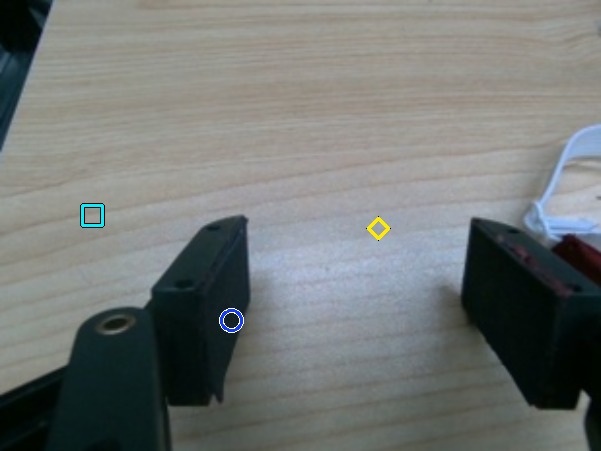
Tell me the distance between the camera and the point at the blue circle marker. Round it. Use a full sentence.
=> The photo places the point at the blue circle marker at a depth of 8 cm.
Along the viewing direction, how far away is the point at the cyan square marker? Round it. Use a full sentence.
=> The point at the cyan square marker lies at roughly 12 cm from the camera.
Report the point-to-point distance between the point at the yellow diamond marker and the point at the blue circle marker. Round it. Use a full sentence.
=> The actual distance between the point at the yellow diamond marker and the point at the blue circle marker is close to 5 cm.
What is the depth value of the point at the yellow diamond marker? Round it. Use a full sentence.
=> As far as I can tell, the point at the yellow diamond marker is 12 cm from the camera.
